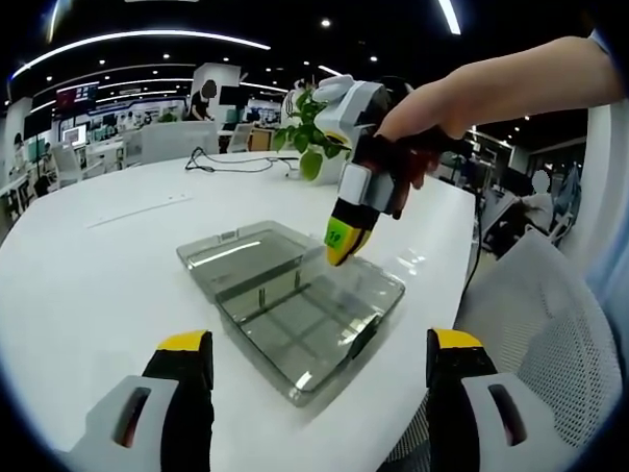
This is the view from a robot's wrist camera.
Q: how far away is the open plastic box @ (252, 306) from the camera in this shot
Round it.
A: The open plastic box @ (252, 306) is at a depth of 21 cm.
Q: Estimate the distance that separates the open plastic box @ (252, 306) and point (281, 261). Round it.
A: From the open plastic box @ (252, 306) to point (281, 261) it is 7 cm.
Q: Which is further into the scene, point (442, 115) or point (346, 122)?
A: Of point (442, 115) and point (346, 122), the more remote from the camera is point (346, 122).
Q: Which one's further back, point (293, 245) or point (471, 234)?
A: Comparing point (471, 234) and point (293, 245), the more distant object is point (471, 234).
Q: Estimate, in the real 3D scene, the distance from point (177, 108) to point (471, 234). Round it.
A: A straight line from point (177, 108) to point (471, 234) would be 627 cm long.
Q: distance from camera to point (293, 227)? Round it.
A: Along the camera's viewing axis, point (293, 227) is 41 cm out.
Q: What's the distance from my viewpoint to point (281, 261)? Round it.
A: Seen from the camera, point (281, 261) lies at a depth of 27 cm.
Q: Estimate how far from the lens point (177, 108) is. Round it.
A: Point (177, 108) appears at a camera distance of 412 cm.
